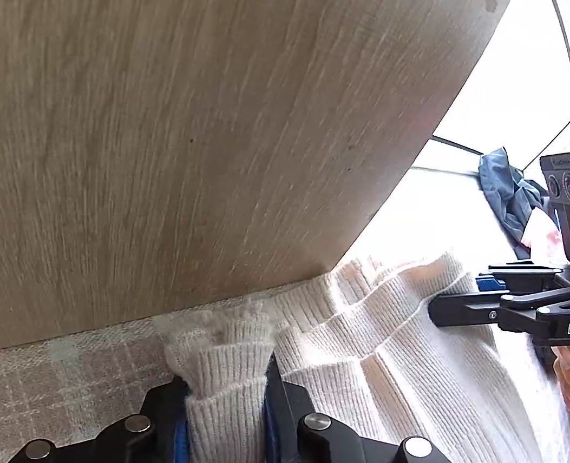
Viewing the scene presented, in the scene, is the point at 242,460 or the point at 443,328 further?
the point at 443,328

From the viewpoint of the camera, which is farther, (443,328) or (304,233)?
(443,328)

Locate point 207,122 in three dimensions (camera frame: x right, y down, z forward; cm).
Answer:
(-1.6, -2.4, 6.7)

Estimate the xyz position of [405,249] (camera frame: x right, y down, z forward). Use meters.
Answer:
(0.085, 0.011, 0.223)

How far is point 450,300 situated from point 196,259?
0.535ft

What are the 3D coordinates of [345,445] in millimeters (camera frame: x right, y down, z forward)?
(16, 48, 63)

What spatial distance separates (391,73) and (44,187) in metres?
0.092

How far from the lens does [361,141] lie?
0.326ft

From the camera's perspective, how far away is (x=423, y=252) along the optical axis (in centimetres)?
23.2

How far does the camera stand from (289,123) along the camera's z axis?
0.260 ft

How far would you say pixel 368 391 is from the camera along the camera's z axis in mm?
143

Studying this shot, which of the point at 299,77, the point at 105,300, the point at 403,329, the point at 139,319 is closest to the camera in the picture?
the point at 299,77

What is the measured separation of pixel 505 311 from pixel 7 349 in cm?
26.5

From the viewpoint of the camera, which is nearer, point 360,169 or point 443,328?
point 360,169

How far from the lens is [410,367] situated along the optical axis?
0.164 m

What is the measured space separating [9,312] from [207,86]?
88mm

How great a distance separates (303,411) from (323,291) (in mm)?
90

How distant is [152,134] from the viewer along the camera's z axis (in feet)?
0.205

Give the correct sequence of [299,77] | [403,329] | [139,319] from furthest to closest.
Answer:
[403,329], [139,319], [299,77]

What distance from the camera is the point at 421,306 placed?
0.641ft

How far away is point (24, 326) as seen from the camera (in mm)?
83

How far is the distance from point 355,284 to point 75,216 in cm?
15.0

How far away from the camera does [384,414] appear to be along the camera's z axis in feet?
0.462
